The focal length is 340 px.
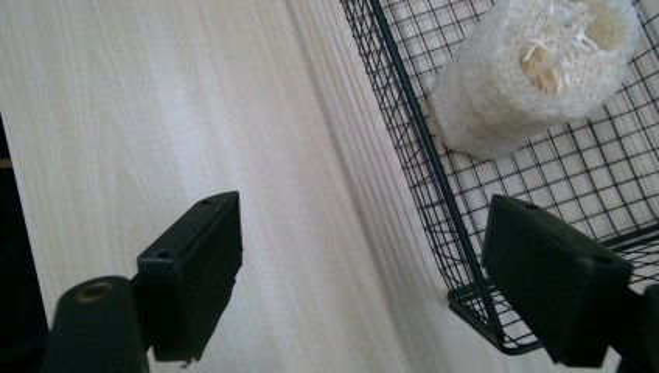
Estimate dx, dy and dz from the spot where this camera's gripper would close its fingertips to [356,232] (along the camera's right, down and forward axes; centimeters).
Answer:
(0.8, 2.2, 9.7)

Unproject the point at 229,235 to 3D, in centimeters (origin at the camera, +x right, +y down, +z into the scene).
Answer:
(-2.6, 1.3, 8.9)

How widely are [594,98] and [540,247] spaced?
0.097m

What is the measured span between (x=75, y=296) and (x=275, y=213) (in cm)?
15.2

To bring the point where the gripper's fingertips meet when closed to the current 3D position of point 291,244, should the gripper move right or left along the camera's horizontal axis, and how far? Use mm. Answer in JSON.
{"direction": "left", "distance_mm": 32}

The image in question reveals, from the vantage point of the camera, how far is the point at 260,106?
222 mm

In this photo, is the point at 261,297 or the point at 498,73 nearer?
the point at 498,73

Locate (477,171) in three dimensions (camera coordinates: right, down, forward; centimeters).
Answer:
(9.2, -0.9, 20.9)

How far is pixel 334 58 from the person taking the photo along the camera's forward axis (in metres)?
0.223

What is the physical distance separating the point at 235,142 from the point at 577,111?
0.596ft

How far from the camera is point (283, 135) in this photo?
218 millimetres

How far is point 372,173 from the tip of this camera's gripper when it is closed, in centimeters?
10.3

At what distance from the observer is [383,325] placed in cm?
20.2

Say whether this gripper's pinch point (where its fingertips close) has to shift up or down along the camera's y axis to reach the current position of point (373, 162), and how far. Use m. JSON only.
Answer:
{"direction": "up", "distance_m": 0.022}

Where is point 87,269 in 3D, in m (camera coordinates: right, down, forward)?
(-0.154, 0.053, 0.214)

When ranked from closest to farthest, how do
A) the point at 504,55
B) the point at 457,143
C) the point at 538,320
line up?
the point at 538,320
the point at 504,55
the point at 457,143

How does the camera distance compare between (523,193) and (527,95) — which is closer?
(527,95)

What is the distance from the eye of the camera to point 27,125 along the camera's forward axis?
228 mm

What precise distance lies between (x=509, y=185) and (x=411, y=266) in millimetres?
78

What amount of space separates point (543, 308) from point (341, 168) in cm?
14.9

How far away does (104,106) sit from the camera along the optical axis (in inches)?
8.93

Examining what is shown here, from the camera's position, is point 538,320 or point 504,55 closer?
point 538,320

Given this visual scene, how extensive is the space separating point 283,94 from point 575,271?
191 millimetres

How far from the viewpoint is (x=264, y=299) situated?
0.207 meters

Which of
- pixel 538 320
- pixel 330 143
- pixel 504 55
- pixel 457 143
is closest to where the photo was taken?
pixel 538 320

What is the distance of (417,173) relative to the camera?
0.211 meters

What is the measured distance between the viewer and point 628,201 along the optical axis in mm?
203
